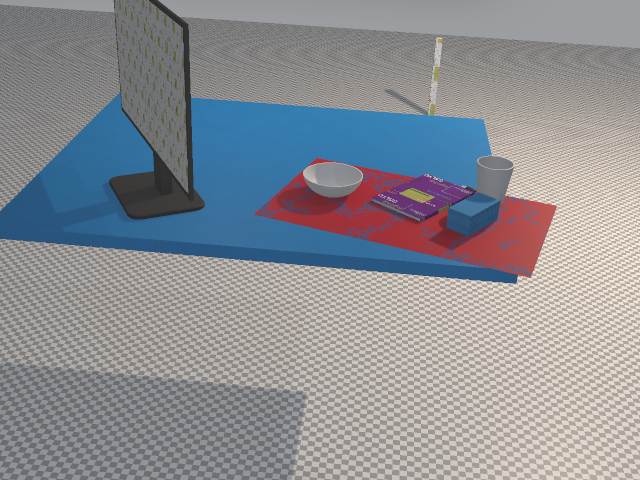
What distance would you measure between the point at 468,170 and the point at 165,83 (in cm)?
82.1

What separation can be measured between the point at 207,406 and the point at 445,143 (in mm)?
971

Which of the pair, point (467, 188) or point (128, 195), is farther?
point (467, 188)

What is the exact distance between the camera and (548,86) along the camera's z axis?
5.059m

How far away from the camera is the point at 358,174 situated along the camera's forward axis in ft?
6.273

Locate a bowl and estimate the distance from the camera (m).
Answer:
[332, 178], 1.944 m

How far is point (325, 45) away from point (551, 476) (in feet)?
13.436

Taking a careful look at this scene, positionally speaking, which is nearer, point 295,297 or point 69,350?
point 69,350

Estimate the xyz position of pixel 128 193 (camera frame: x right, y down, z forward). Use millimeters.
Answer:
(-425, -103, 1831)

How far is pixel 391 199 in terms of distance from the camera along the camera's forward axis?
186.5 cm

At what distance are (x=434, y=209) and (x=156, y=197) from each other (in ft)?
2.018

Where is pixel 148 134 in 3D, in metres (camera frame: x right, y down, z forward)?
(-0.375, -0.230, 1.802)

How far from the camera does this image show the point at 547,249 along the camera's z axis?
3.187m

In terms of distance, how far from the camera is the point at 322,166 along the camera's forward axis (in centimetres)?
194.2

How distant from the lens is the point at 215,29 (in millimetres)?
5919

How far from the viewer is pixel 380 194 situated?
188.6cm

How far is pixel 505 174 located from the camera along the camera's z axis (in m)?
1.826

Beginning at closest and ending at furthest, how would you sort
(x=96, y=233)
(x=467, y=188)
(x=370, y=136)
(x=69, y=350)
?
(x=96, y=233)
(x=467, y=188)
(x=370, y=136)
(x=69, y=350)

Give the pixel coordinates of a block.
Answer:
[473, 214]
